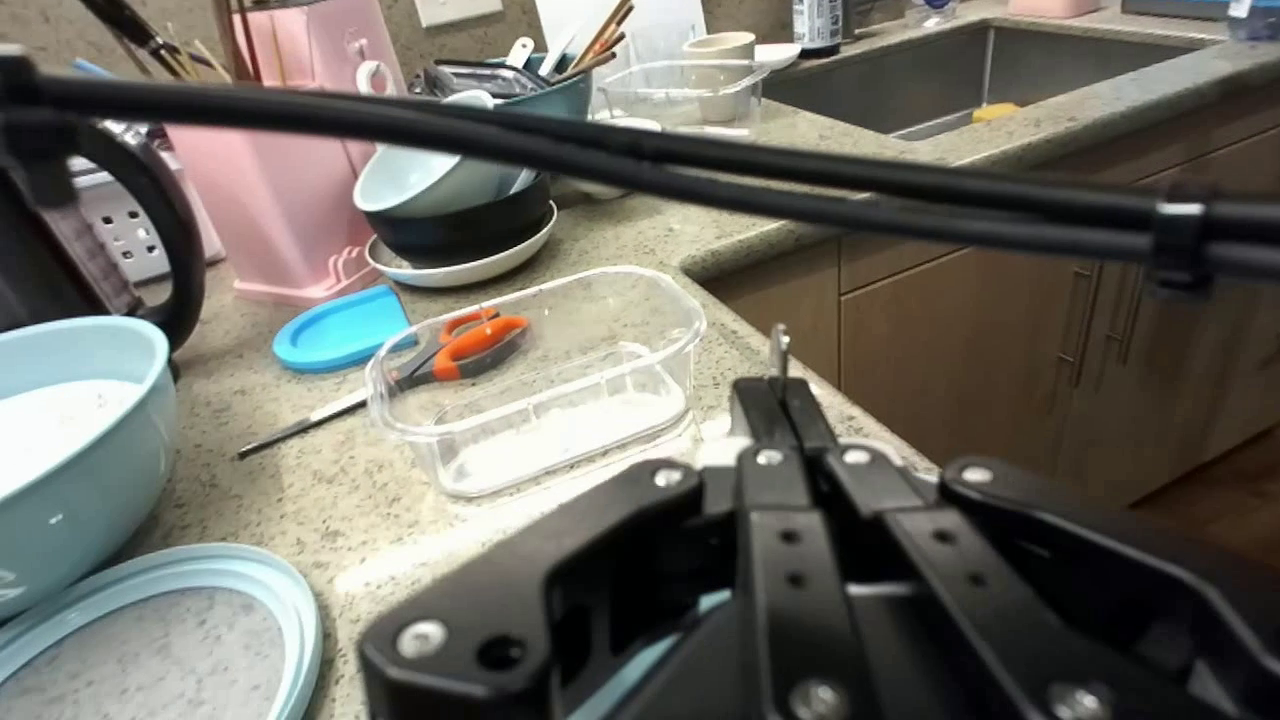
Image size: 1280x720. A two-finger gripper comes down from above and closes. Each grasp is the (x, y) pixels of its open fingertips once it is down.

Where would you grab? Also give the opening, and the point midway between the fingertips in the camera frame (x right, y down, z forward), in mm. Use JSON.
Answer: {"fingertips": [[629, 372], [727, 382]], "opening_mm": 62, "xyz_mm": [19, 9, 435]}

